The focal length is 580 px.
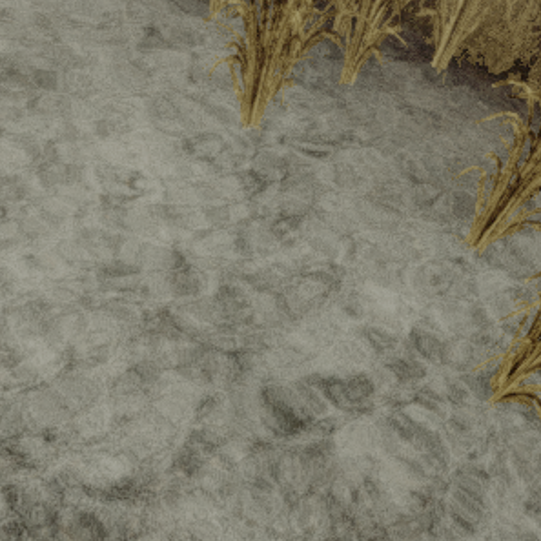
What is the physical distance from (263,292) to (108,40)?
2.37 meters

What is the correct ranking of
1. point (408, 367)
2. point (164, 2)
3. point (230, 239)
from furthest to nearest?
point (164, 2) → point (230, 239) → point (408, 367)

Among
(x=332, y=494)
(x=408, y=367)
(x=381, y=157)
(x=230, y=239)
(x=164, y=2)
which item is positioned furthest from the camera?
(x=164, y=2)

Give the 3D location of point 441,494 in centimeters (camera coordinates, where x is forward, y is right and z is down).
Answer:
(261, 79, 102)

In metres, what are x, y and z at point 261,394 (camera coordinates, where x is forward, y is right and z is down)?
(2.76, -0.03, 0.58)

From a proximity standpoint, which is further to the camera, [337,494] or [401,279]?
[401,279]

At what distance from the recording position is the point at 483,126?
4689 millimetres

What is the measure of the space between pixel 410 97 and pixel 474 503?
3.29m

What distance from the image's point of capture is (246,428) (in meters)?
2.64

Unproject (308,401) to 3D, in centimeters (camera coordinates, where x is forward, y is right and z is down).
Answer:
(278, 20, 62)

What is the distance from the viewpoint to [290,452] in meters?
2.61

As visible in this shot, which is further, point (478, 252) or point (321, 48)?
point (321, 48)

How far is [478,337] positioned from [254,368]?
1329 mm

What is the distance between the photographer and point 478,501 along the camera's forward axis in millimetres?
2620

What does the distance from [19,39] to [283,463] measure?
3308 mm

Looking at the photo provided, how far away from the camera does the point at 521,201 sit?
317 centimetres

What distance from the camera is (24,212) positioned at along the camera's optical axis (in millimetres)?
3164

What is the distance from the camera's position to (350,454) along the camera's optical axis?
2653 mm

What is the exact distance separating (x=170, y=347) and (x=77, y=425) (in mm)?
527

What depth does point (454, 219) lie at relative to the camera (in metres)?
3.86

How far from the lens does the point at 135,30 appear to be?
446 cm

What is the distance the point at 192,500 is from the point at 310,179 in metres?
2.15

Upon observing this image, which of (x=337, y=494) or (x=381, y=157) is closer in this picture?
(x=337, y=494)
